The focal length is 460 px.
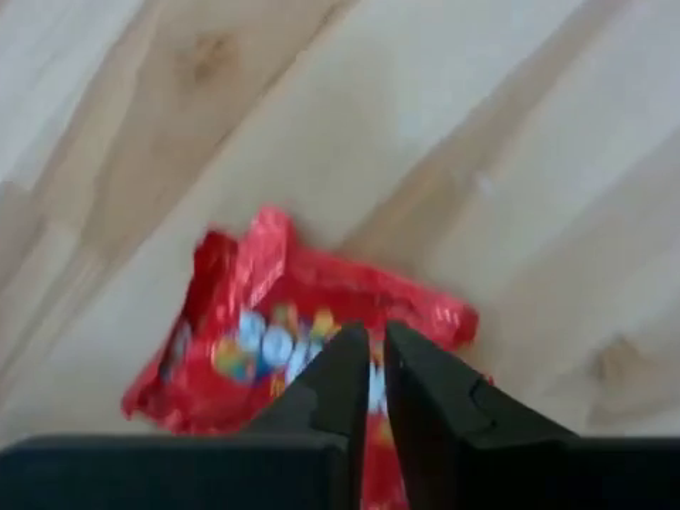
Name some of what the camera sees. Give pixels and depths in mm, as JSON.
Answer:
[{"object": "shiny red packet", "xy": [231, 353], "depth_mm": 138}]

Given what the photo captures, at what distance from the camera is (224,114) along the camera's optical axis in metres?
0.133

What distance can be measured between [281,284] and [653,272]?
0.121m

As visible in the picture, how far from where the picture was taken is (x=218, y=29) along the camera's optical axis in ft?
0.415

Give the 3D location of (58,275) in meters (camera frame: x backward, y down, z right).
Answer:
(-0.147, 0.007, -0.092)

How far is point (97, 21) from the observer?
4.94 inches

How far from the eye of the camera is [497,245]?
0.147 meters

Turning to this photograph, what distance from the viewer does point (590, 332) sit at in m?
0.157

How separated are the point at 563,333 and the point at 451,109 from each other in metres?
0.085

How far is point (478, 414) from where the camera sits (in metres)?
0.063

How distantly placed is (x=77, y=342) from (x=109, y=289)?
0.024 m

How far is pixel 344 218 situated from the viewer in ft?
0.471

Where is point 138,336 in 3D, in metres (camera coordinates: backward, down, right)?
(-0.155, 0.028, -0.069)

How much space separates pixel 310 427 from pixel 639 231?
0.135 m

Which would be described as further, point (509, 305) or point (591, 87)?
point (509, 305)

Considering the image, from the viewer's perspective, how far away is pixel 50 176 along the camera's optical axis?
0.138 m
